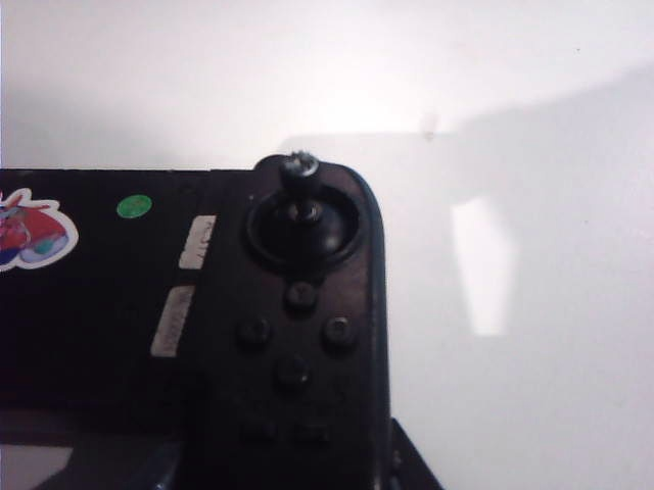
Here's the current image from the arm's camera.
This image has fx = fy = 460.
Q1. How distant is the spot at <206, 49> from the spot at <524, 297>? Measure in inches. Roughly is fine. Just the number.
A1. 7

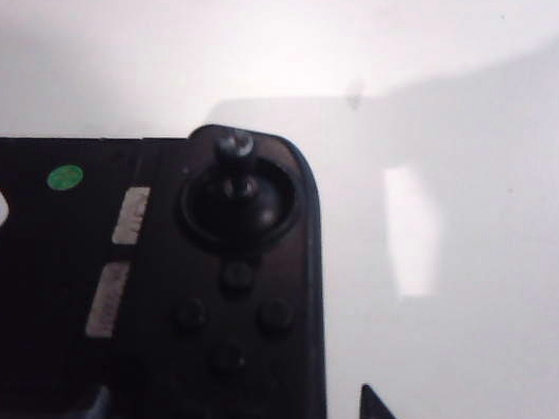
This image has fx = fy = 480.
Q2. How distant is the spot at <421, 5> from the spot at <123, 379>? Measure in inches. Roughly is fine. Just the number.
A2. 8

